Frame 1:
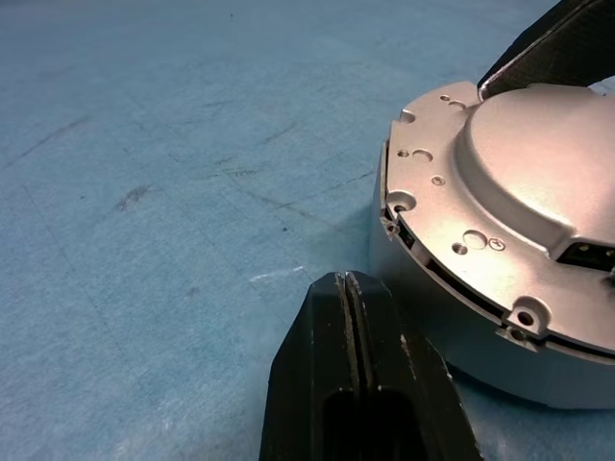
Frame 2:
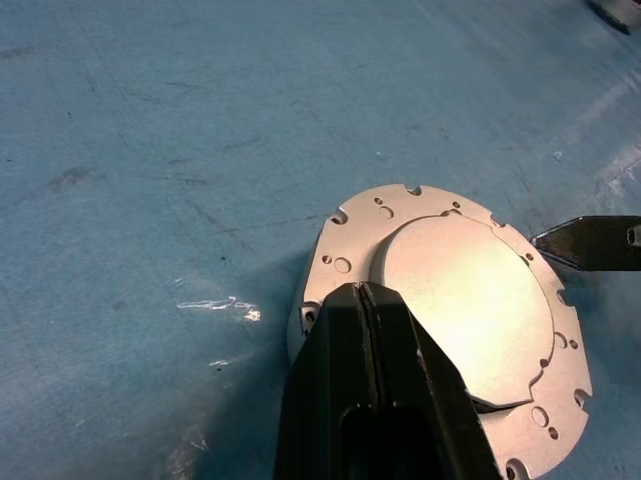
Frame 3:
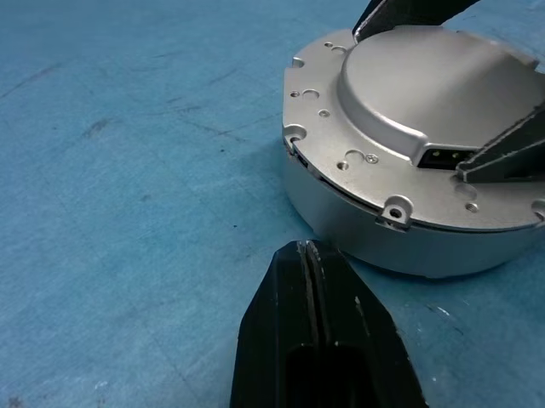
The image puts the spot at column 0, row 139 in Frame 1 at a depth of 6.1 inches.
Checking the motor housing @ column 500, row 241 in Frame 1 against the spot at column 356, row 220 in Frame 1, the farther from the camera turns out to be the spot at column 356, row 220 in Frame 1.
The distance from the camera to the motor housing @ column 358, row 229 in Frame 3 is 3.5 inches.
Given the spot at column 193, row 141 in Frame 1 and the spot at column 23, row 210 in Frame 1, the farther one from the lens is the spot at column 193, row 141 in Frame 1.
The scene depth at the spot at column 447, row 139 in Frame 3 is 3.3 inches.
